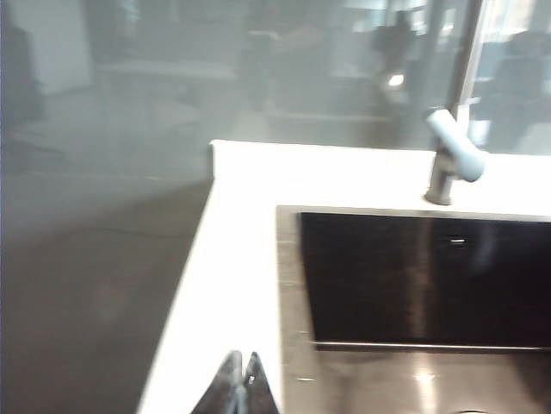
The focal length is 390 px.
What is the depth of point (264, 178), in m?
0.63
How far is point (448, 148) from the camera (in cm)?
50.1
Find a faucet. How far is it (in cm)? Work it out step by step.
Pixel: (458, 159)
Endpoints: (435, 156), (483, 156)
Apparent size = 483 - 435 = 48 px
Real size ≈ 6.6 cm
Distance = focal length * real size / apparent size = 390 * 6.6 / 48 = 53.6 cm
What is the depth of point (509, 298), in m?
0.56
